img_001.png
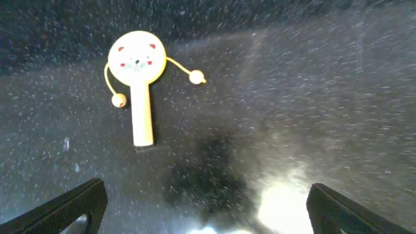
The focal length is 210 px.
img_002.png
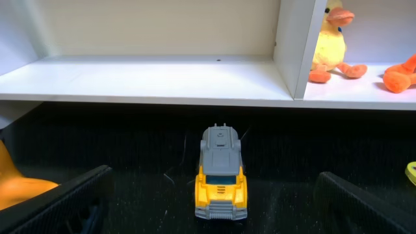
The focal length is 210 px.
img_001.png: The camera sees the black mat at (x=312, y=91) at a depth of 0.194 meters.
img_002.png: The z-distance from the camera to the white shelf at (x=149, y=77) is 0.373 meters.
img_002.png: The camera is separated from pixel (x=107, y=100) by 0.324 meters.
